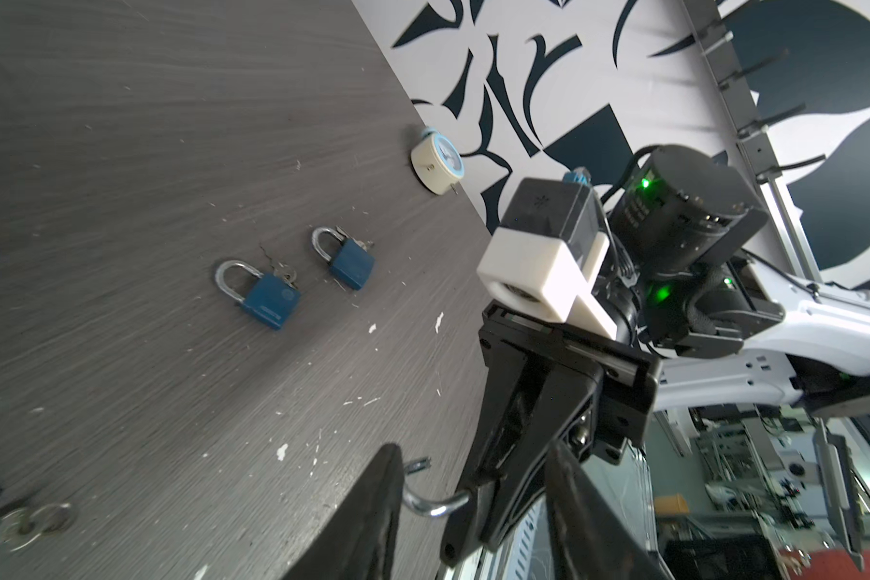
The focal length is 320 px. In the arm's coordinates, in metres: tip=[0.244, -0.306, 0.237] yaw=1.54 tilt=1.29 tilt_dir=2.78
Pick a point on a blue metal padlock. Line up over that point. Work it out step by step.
Blue metal padlock: pixel (269, 303)
Going straight down, the gripper lands at: (209, 518)
Error right in the picture: about -0.021 m (measured parallel to the ground, though from here the point appears right of the landing spot)
Error up in the picture: about 0.136 m
Picture right, in the arm's axes = (cos(yaw), sin(yaw)) = (cos(1.54), sin(1.54)) = (0.031, 1.000)
Picture up, in the arm's axes = (-sin(yaw), cos(yaw)) = (-1.000, 0.031)
Move = error right * picture right + error up * picture up = -0.021 * (0.031, 1.000) + 0.136 * (-1.000, 0.031) = (-0.137, -0.017) m
Target = tip + move = (0.244, -0.306) + (-0.137, -0.017) = (0.107, -0.323) m
Distance to move = sqrt((-0.137)^2 + (-0.017)^2) = 0.138 m
Lined up before the move (within 0.02 m)? 0.138 >= 0.02, so no
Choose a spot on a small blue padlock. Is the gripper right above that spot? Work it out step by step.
Small blue padlock: pixel (353, 262)
Going straight down, the gripper lands at: (209, 518)
Error right in the picture: about 0.038 m
Error up in the picture: about 0.215 m
Picture right, in the arm's axes = (cos(yaw), sin(yaw)) = (cos(1.54), sin(1.54)) = (0.031, 1.000)
Picture up, in the arm's axes = (-sin(yaw), cos(yaw)) = (-1.000, 0.031)
Move = error right * picture right + error up * picture up = 0.038 * (0.031, 1.000) + 0.215 * (-1.000, 0.031) = (-0.214, 0.045) m
Target = tip + move = (0.244, -0.306) + (-0.214, 0.045) = (0.030, -0.261) m
Distance to move = sqrt((-0.214)^2 + 0.045^2) = 0.219 m
Lined up (within 0.02 m)? 0.219 >= 0.02, so no
